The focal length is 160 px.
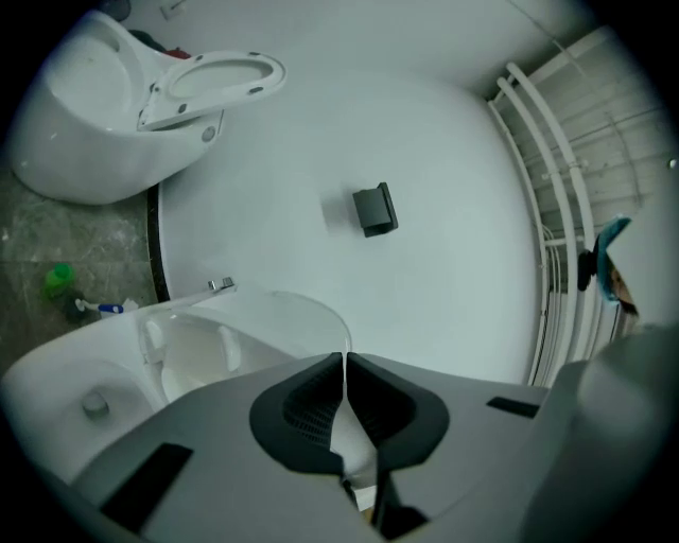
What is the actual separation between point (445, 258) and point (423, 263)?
12.8cm

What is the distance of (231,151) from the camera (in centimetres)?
52.2

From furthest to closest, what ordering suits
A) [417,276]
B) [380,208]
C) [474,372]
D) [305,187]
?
[474,372] → [417,276] → [305,187] → [380,208]

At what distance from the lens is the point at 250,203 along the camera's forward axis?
21.74 inches

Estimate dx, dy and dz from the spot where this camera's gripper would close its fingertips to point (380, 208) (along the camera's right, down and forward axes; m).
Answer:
(0.126, -0.276, 0.411)

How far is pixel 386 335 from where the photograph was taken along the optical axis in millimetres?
649

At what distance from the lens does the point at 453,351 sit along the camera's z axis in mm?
711

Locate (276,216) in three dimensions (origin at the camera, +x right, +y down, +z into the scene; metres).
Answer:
(-0.249, -0.215, 0.570)

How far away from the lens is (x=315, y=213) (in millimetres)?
590

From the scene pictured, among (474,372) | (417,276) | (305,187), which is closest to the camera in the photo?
(305,187)

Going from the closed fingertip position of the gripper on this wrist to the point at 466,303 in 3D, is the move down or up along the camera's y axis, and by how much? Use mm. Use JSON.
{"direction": "down", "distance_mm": 110}

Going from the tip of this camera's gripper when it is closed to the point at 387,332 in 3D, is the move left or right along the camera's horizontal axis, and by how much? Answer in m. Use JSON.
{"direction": "right", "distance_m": 0.190}

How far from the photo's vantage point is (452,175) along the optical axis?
0.67m

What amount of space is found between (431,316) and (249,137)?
1169 millimetres

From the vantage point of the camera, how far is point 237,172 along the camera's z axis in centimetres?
53.5

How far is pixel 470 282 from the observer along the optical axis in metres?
0.71

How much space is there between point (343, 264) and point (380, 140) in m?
0.61

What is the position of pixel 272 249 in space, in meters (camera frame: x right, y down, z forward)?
(-0.261, -0.087, 0.573)

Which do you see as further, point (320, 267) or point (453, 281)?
point (453, 281)

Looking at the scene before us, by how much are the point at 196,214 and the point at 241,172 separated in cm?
26.1

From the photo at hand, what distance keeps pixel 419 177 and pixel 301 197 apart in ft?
1.78

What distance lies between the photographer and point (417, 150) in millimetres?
633

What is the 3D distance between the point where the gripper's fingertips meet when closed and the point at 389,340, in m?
0.63

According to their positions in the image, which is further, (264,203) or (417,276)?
(417,276)

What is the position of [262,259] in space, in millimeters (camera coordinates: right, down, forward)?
(-298, -51, 569)

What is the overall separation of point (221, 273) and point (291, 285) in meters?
0.29

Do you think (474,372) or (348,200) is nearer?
(348,200)
